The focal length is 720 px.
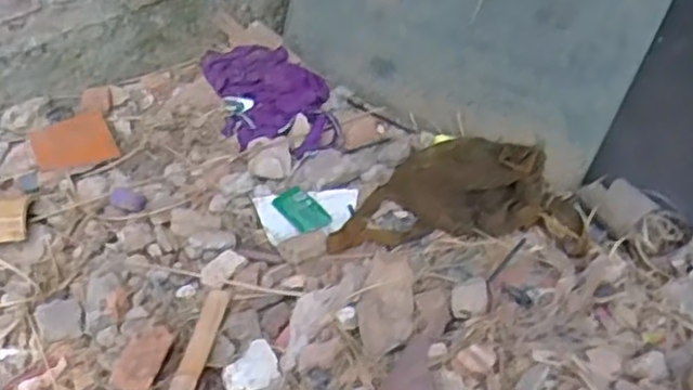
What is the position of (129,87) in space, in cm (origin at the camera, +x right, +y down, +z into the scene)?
(-41.9, -20.8, 138.8)

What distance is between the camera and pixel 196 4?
4.664ft

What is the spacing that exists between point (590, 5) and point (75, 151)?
2.795 ft

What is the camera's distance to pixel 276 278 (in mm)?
1038

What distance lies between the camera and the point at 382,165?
47.46 inches

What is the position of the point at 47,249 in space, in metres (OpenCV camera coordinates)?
(-0.449, 0.082, 1.080)

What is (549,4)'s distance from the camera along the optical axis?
3.492 ft

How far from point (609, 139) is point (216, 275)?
0.610 metres

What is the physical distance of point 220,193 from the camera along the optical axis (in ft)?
3.813

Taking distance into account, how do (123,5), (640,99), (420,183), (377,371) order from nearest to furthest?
1. (377,371)
2. (640,99)
3. (420,183)
4. (123,5)

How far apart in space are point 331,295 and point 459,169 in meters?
0.310

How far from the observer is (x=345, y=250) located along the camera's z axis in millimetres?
1068

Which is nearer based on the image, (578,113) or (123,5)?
(578,113)

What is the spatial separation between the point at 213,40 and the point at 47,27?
12.72 inches

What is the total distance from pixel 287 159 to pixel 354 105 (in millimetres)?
217

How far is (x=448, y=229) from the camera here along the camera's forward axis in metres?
1.073

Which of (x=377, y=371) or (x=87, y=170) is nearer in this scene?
(x=377, y=371)

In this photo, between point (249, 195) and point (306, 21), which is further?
point (306, 21)

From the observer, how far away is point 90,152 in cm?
122.3

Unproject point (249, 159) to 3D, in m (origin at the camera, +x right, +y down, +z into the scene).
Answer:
(-0.166, -0.060, 1.232)

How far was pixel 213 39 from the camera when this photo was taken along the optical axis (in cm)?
146.0

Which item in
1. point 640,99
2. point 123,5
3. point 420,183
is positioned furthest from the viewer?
point 123,5

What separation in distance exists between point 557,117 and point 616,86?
105mm
